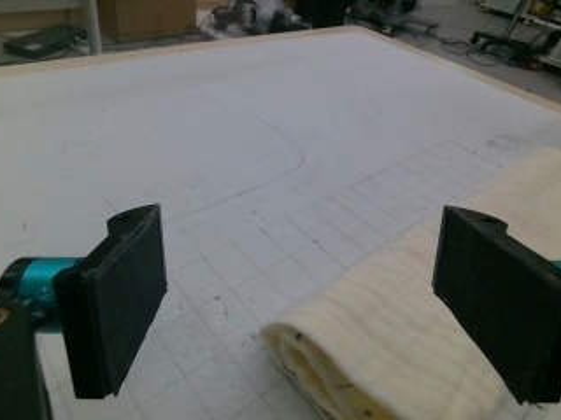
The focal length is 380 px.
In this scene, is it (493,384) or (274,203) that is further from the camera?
(274,203)

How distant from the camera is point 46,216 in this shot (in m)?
0.20

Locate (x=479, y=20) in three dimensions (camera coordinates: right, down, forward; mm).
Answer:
(1996, -1913, 3893)

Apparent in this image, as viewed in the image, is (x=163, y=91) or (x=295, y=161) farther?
(x=163, y=91)

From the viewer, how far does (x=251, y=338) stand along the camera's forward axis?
0.17 metres

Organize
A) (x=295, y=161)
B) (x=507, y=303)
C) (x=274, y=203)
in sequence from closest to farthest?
(x=507, y=303)
(x=274, y=203)
(x=295, y=161)

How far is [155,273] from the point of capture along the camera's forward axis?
3.55 inches

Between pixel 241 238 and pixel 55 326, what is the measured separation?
142 millimetres

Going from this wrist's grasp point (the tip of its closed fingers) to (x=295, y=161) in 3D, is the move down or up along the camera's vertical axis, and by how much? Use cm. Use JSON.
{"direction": "up", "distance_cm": 4.3}

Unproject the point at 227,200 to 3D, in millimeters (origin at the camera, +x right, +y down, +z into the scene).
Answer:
(-33, -6, 234)

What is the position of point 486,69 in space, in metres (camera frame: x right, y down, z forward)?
(1.447, -0.994, 2.732)

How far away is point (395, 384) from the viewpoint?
0.13 meters

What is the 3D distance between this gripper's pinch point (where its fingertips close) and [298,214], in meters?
0.12

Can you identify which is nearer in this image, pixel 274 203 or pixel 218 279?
pixel 218 279

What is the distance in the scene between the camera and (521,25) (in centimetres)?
348.6

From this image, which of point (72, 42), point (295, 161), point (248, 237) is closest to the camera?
point (248, 237)

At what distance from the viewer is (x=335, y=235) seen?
22.5 cm

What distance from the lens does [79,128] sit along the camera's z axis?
0.27 m

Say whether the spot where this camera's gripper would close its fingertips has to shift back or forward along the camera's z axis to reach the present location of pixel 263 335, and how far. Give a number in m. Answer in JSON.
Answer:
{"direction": "forward", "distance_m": 0.043}

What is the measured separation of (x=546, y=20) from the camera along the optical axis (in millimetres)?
3365

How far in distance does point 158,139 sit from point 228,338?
0.17 metres

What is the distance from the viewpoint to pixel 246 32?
2.38 m

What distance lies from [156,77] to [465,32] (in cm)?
386.7

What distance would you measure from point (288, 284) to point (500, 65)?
3.30 m

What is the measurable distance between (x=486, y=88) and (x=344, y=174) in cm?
30.7

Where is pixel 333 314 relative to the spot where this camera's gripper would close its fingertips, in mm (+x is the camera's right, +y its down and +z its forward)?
(16, 33, 35)

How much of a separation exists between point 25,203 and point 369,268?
187mm
